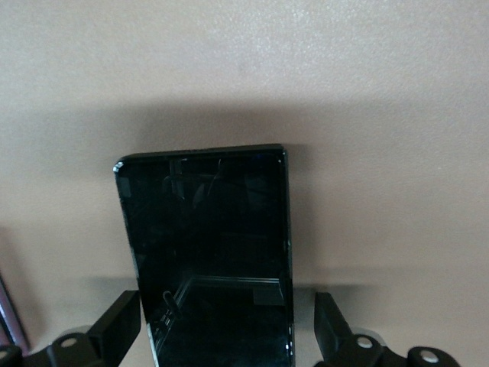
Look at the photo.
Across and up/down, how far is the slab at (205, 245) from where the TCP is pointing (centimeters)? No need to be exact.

left by 1, up by 4

